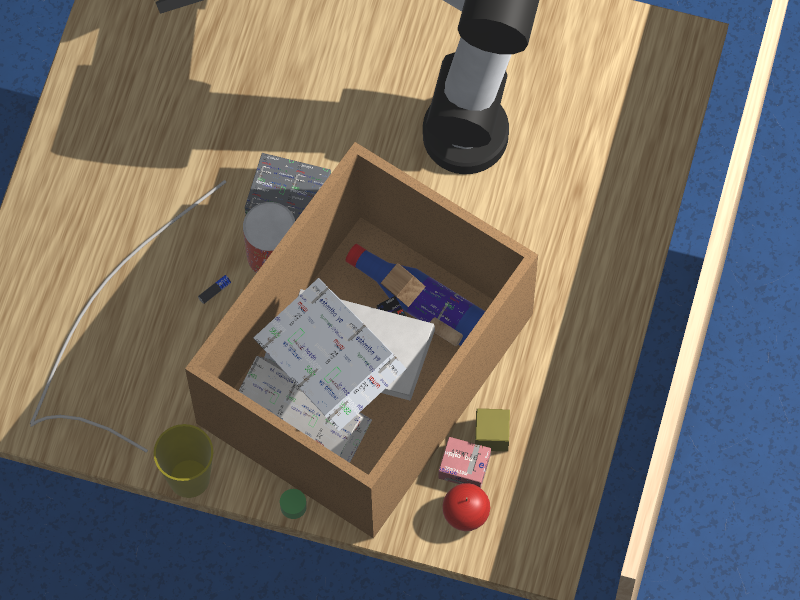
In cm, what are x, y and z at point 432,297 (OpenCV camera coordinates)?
(4.5, -0.4, 423.1)

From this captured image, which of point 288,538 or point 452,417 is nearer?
point 452,417

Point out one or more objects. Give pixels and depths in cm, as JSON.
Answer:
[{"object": "cylinder", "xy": [293, 503], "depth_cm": 416.2}, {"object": "cube", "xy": [403, 284], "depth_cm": 412.1}]

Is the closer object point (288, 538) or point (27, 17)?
point (288, 538)

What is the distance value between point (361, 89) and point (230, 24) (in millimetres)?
221

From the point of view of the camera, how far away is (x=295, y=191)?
169.23 inches

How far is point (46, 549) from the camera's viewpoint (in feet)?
16.747

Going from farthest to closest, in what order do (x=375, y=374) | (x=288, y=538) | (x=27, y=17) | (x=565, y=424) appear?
(x=27, y=17) > (x=288, y=538) > (x=565, y=424) > (x=375, y=374)

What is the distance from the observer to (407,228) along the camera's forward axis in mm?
4265

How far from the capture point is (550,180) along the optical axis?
4365 millimetres

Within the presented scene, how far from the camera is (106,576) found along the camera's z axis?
5086 millimetres

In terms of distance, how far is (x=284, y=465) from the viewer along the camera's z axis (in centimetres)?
413.1

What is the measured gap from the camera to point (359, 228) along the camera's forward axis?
4.336 meters

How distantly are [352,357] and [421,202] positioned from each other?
0.270 meters

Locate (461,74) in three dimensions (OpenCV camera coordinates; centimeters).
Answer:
(8.4, -30.8, 414.0)

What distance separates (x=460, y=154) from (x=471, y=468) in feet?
1.557

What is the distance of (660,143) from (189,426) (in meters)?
0.822

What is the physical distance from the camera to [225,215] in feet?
14.266
